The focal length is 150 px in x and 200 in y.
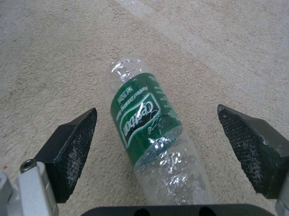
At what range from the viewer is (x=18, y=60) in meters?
0.23

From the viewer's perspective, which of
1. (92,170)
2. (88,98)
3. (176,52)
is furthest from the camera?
(176,52)

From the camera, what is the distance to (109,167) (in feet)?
0.54

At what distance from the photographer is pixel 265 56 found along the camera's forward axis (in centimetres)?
27.3

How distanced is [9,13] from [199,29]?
37.2 cm

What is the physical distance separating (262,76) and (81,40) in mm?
321

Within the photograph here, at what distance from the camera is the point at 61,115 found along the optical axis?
19.1 centimetres

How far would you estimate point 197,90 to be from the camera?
22.7cm

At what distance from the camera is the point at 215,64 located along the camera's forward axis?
0.26 meters

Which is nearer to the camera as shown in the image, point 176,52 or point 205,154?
point 205,154

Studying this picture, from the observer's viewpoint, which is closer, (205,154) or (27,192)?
(27,192)

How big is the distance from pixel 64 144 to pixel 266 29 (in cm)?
40.1

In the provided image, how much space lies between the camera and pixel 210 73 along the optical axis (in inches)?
9.63

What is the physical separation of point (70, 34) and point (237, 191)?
0.31m

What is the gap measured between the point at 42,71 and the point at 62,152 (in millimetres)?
194

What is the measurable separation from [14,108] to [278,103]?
0.38 meters

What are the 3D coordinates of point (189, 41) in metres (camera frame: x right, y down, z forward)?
(0.083, -0.096, 0.277)

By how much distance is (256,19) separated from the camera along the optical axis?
321 mm

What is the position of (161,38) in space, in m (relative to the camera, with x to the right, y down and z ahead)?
(0.029, -0.099, 0.276)

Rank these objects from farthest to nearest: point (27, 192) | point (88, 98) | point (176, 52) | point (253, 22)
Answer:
1. point (253, 22)
2. point (176, 52)
3. point (88, 98)
4. point (27, 192)

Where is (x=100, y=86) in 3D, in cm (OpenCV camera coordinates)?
(-6.7, -2.4, 21.8)

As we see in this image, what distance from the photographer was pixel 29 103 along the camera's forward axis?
7.69 inches

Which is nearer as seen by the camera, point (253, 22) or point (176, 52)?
point (176, 52)
